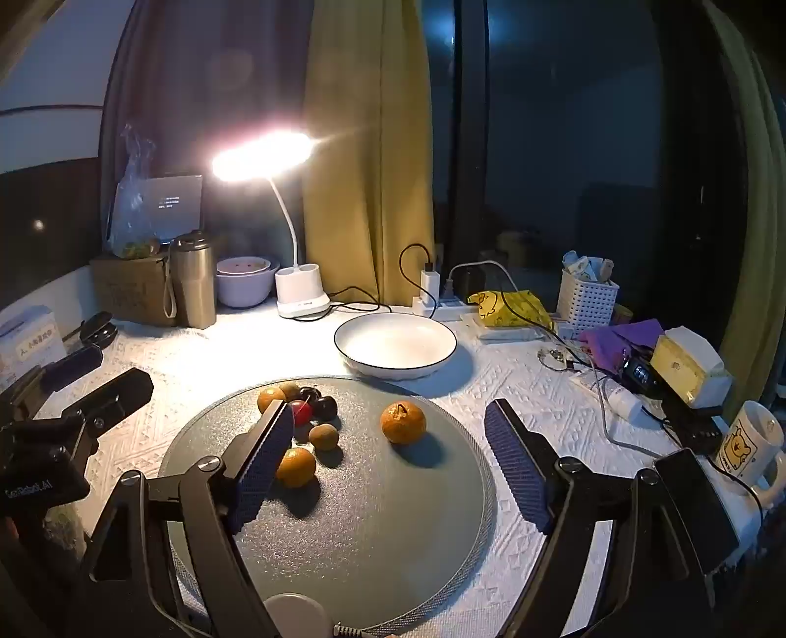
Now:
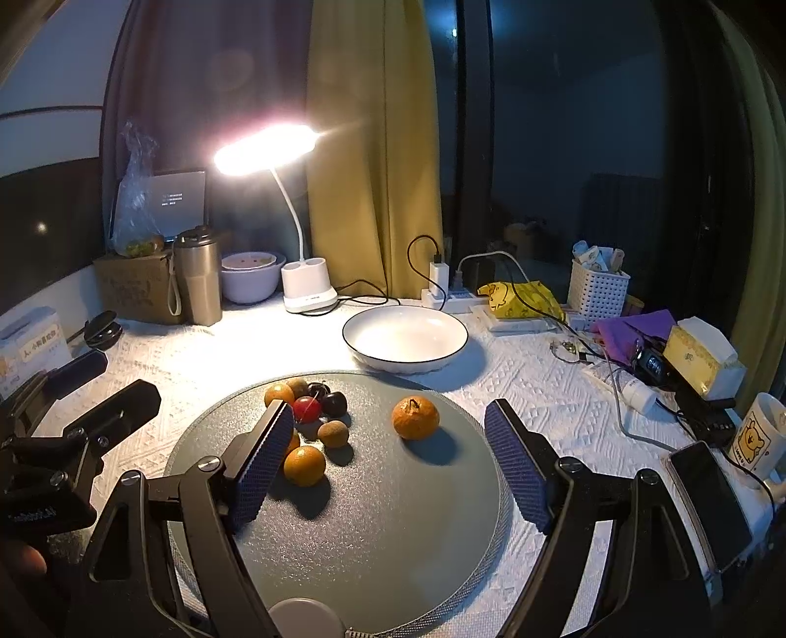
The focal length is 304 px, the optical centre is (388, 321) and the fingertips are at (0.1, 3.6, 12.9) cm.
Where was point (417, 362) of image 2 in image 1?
[406, 368]
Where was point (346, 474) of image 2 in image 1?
[335, 476]
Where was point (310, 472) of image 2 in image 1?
[300, 473]
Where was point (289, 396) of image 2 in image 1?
[282, 399]
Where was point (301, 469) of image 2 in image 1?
[291, 470]
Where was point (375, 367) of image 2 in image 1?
[365, 373]
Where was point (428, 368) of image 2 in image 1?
[417, 374]
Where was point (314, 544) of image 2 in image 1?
[304, 542]
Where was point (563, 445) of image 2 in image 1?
[556, 448]
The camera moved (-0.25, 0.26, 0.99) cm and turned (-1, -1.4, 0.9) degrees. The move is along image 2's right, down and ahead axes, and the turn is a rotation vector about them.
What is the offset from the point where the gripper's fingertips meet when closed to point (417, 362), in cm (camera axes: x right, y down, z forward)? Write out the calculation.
Match in image 1: (406, 368)
Lens distortion: small
Corrected for the turn = (406, 368) rotated by (1, 1.4, -0.9) degrees = (414, 362)
Shift in x = 414 − 417 = -3 px, too small to triangulate
Depth by eye ≈ 34.9 cm
Right of the camera = (x − centre x) × depth ÷ focal length = (417 − 388) × 34.9 ÷ 304 = 3.3 cm
Down from the camera = (y − centre y) × depth ÷ focal length = (362 − 321) × 34.9 ÷ 304 = 4.7 cm
From the fingertips = (right, down, depth) − fingertips = (3.3, 4.7, 34.9) − (0.1, 3.6, 12.9) = (3.2, 1.1, 22.0) cm
Would closing now pinch that exact spot? no
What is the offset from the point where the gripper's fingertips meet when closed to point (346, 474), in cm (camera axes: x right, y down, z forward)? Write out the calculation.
Match in image 1: (335, 476)
Lens distortion: too large to triangulate
Depth by eye ≈ 23.4 cm
Right of the camera ≈ -3.6 cm
Down from the camera ≈ 13.1 cm
From the fingertips = (right, down, depth) − fingertips = (-3.6, 13.1, 23.4) − (0.1, 3.6, 12.9) = (-3.7, 9.5, 10.5) cm
Would closing now pinch that exact spot? no
